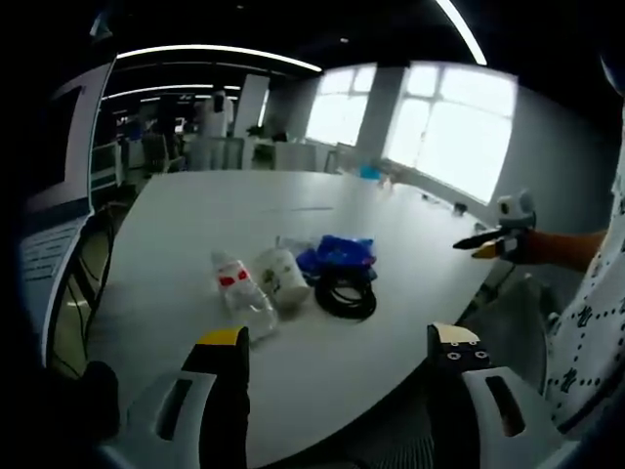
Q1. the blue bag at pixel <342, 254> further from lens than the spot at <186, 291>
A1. Yes.

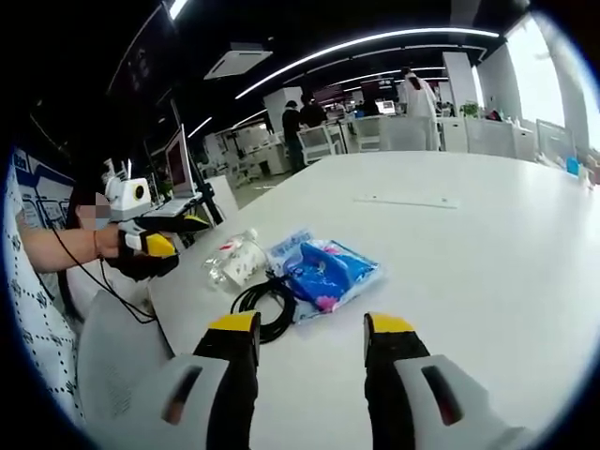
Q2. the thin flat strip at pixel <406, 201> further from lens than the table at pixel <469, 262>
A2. Yes.

